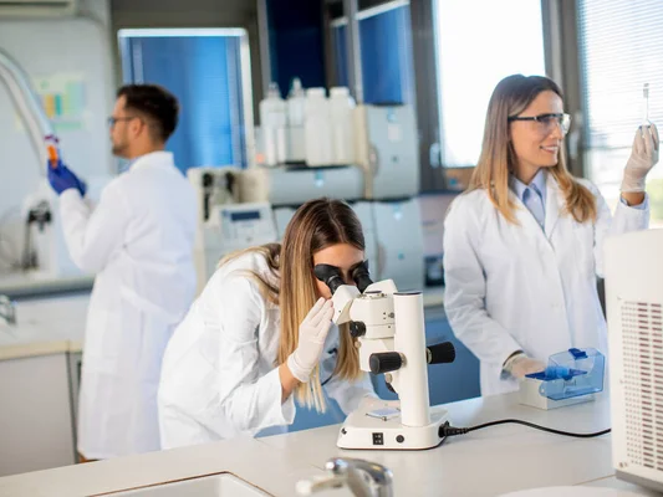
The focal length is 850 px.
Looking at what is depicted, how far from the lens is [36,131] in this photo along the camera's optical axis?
17.1ft

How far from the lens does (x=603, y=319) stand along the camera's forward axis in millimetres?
2356

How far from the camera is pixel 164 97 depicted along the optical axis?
2976 millimetres

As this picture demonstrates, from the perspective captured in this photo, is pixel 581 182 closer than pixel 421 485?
No

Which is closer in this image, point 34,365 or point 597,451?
point 597,451

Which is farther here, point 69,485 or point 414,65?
point 414,65

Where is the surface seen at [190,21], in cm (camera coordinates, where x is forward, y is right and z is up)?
(565, -93, 151)

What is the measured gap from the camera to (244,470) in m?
1.47

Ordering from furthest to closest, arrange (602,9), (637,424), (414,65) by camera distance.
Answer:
(414,65) > (602,9) > (637,424)

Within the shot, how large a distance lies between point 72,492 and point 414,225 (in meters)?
2.57

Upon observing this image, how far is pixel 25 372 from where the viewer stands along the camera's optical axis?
2.74 meters

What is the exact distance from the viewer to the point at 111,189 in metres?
2.84

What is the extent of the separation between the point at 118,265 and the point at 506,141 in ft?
4.46

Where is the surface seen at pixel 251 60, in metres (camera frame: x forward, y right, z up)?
(5.73, -0.54, 1.27)

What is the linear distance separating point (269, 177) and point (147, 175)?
0.76 m

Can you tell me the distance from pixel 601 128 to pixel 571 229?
1.43m

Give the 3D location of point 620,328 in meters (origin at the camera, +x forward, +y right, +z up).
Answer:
(1.23, 0.42, -0.12)

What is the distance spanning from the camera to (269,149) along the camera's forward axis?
12.0ft

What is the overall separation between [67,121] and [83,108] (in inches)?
5.0

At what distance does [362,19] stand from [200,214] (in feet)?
6.90

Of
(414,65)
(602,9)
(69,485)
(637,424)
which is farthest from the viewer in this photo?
(414,65)

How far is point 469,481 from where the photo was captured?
134 centimetres

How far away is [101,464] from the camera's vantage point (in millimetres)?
1547
